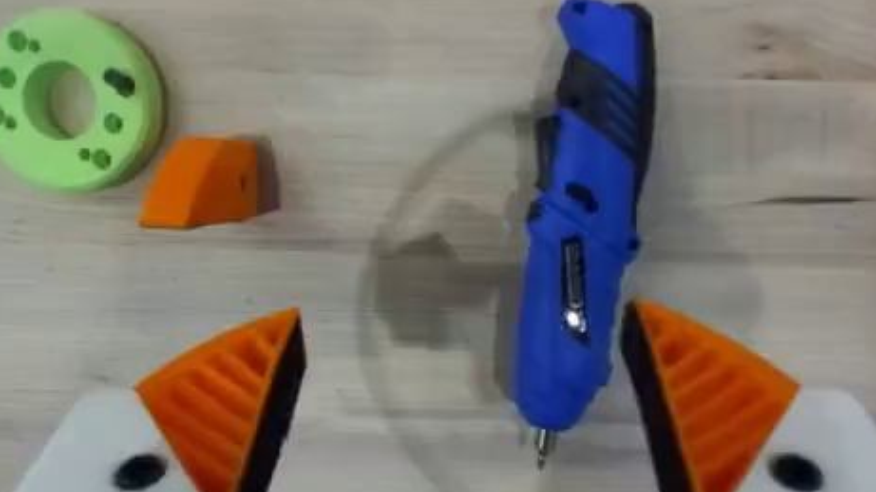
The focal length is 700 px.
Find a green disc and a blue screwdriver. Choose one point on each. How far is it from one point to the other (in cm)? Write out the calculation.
Green disc: pixel (52, 42), depth ≈ 34.0 cm
Blue screwdriver: pixel (593, 137), depth ≈ 31.6 cm
Gap across the image ≈ 26.5 cm
Depth gap = 34.0 - 31.6 = 2.4 cm
Straight-line distance = √(gap across the image² + depth gap²) = √(26.5² + 2.4²) = 26.6 cm
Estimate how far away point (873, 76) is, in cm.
34.0
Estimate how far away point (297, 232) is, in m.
0.368
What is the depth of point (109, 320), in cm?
38.1
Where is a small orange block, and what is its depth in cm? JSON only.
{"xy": [204, 183], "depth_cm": 29.4}
